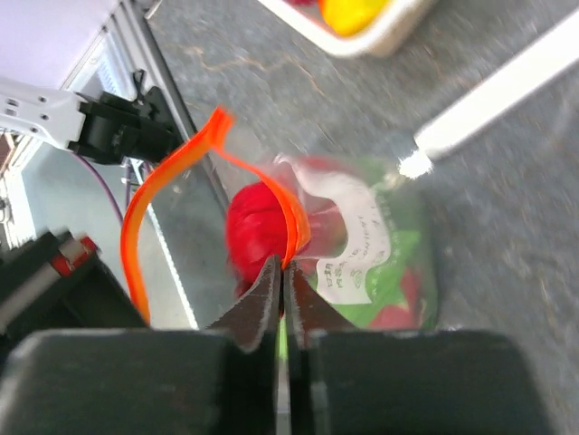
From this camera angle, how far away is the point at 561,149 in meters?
0.300

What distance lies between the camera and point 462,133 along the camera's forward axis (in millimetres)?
322

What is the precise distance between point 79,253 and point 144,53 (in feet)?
1.793

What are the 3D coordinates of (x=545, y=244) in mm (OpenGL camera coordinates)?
(223, -22, -302)

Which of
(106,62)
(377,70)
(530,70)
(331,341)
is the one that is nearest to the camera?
(331,341)

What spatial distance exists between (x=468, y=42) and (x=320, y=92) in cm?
16.0

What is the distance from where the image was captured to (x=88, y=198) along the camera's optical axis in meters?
0.665

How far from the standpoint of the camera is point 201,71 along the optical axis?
0.527 metres

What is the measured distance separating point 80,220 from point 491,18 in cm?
71.2

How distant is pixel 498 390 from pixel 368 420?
1.2 centimetres

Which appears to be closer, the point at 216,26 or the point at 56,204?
the point at 216,26

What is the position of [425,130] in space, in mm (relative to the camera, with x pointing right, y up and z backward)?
(132, 84, -336)

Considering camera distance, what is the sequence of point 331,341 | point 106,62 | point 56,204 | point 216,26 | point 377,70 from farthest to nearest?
1. point 56,204
2. point 106,62
3. point 216,26
4. point 377,70
5. point 331,341

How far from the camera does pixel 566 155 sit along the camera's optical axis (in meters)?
0.298

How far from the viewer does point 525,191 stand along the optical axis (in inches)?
12.26

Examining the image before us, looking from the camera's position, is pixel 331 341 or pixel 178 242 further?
pixel 178 242

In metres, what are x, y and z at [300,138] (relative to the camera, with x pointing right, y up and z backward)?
(0.016, 0.098, -0.433)

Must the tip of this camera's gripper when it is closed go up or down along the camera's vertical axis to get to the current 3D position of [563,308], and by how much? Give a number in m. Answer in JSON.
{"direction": "down", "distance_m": 0.055}

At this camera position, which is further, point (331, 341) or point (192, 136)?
point (192, 136)

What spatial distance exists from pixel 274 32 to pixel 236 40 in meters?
0.064

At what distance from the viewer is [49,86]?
0.723 m

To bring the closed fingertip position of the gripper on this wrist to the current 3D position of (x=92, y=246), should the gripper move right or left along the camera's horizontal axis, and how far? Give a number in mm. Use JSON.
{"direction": "left", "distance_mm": 93}

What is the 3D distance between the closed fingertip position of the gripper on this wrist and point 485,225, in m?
0.257

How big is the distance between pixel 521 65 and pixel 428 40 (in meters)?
0.097

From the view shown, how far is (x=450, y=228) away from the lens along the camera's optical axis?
342mm

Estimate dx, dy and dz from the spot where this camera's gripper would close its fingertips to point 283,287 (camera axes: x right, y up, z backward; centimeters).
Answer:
(0.1, -0.2, 3.4)

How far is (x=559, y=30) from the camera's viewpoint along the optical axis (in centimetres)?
28.8
